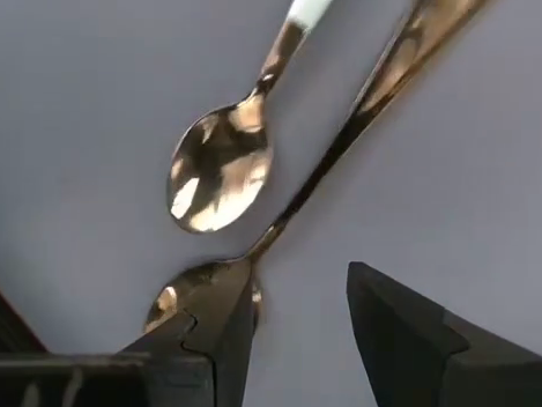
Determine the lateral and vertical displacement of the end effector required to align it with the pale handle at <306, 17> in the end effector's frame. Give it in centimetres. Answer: right: 0.1, then up: 7.2
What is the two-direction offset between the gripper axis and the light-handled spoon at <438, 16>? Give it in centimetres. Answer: right: 3.8, then up: 7.2
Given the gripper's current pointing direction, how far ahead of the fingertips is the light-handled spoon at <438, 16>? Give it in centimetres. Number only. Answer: 2.2
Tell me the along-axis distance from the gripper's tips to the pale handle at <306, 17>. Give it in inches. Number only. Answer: 1.0
